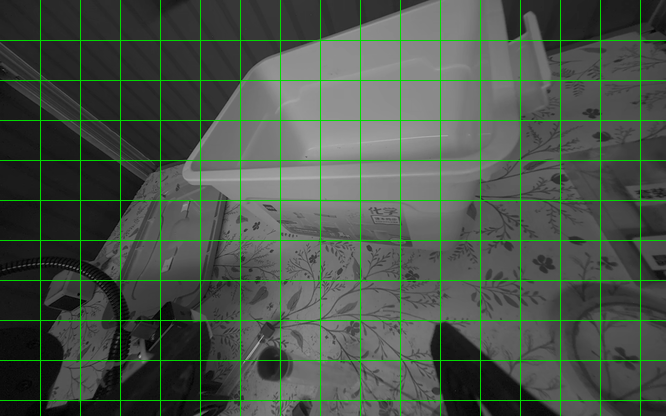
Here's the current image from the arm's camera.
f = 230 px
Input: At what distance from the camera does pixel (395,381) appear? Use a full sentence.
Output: Pixel (395,381) is at a depth of 0.23 m.
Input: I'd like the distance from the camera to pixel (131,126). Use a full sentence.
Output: The camera is separated from pixel (131,126) by 0.67 m.
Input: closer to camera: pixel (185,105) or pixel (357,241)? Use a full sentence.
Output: Measured from the camera, the closer of pixel (185,105) and pixel (357,241) is pixel (357,241).
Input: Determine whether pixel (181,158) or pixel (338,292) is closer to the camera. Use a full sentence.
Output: In this photo, of pixel (181,158) and pixel (338,292), the one closer to the camera is pixel (338,292).
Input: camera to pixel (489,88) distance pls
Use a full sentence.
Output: Pixel (489,88) has a depth from the camera of 0.17 m.
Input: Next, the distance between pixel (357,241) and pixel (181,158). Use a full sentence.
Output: The distance of pixel (357,241) from pixel (181,158) is about 0.68 m.
